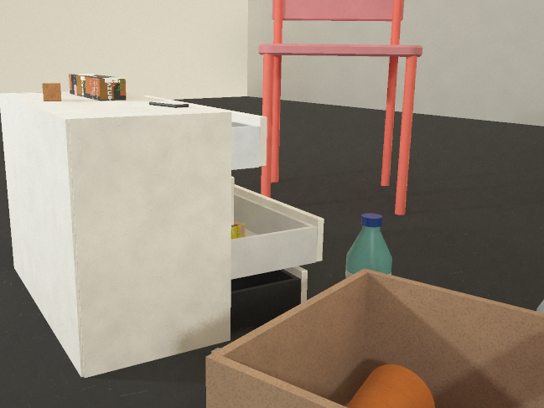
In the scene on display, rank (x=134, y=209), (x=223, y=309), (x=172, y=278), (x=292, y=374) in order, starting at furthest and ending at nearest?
1. (x=223, y=309)
2. (x=172, y=278)
3. (x=134, y=209)
4. (x=292, y=374)

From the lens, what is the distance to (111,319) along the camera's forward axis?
821 millimetres

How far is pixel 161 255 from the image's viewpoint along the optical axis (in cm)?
84.1

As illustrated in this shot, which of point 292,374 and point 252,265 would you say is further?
point 252,265

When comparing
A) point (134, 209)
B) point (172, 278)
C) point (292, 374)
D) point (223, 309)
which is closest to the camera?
point (292, 374)

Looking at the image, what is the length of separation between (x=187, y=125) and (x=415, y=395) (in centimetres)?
44.6

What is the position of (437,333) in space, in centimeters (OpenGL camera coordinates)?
(19.6, -15.3, -72.0)

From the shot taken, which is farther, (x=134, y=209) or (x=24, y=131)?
(x=24, y=131)

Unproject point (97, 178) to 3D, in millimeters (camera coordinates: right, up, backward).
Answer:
(-224, 32, -767)

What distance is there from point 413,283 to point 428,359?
0.311ft

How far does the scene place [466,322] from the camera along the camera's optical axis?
69.7 centimetres

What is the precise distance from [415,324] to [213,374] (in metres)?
0.30

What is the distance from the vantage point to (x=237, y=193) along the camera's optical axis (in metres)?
1.22

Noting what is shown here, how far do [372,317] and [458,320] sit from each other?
0.11 meters

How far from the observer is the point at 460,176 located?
2.27 m

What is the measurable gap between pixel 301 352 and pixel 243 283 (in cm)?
49.0

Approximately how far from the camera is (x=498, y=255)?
4.504 ft

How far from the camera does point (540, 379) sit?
0.66m

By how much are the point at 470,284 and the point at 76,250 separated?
77.6 centimetres

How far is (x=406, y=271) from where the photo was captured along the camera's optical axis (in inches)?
49.51

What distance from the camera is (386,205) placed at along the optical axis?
1.80 metres

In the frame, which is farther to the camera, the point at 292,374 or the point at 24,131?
the point at 24,131

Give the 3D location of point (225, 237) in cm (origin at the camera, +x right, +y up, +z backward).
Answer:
(-6.8, -5.0, -89.3)
